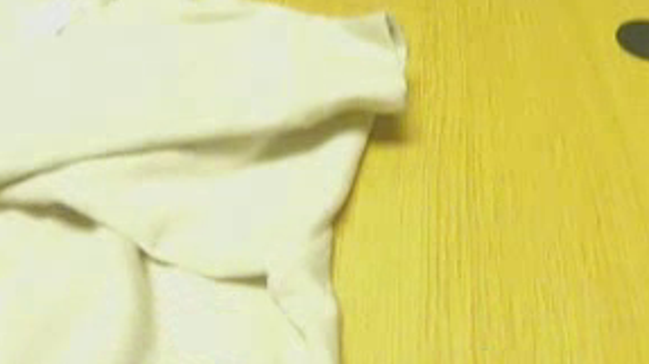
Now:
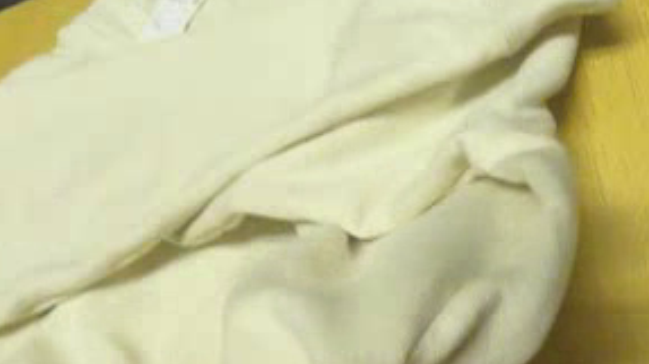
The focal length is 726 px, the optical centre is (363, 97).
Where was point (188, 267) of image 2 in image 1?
out of view
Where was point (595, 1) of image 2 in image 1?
[386, 103]
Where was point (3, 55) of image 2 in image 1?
out of view
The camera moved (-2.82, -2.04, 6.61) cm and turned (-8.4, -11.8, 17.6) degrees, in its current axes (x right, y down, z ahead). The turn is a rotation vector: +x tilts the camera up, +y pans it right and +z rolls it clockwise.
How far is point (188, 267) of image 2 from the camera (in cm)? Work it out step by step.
Same point in image 1: out of view, so can't triangulate
Depth by eye ≈ 33.1 cm
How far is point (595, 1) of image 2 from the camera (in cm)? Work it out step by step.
Same point in image 1: (386, 103)
Lens distortion: too large to triangulate
Depth by eye ≈ 31.1 cm
